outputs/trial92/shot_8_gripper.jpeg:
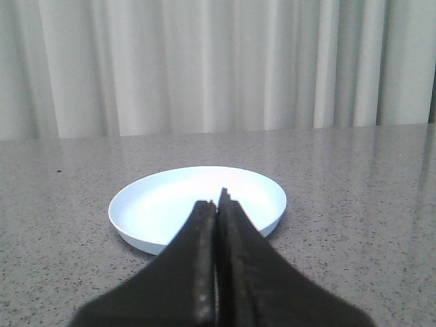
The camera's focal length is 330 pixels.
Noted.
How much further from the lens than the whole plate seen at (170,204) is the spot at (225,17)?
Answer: That's about 27.5 cm.
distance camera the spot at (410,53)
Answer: Approximately 69.6 cm.
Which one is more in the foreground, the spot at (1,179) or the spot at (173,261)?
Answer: That's the spot at (173,261).
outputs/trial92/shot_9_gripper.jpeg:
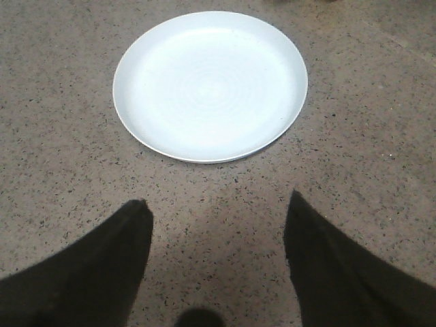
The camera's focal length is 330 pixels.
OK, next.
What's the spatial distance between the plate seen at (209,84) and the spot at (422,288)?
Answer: Around 28.6 cm.
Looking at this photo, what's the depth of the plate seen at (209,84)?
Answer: Depth: 33.6 cm.
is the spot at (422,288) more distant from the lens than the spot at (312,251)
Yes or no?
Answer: no
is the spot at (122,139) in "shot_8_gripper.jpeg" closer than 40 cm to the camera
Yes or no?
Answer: no
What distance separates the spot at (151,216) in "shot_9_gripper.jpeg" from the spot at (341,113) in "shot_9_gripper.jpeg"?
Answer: Just about 24.3 cm.
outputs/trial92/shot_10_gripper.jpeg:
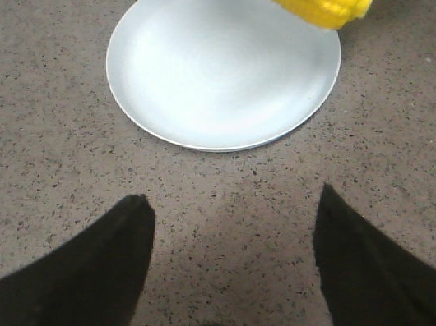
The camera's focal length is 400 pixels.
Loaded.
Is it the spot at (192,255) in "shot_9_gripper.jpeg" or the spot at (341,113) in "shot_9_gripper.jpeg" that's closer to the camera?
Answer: The spot at (192,255) in "shot_9_gripper.jpeg", it seems.
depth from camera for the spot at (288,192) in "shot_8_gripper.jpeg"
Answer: 41.3 cm, roughly.
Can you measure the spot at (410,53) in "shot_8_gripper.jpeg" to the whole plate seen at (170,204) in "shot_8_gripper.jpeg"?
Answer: Looks like 60.7 cm.
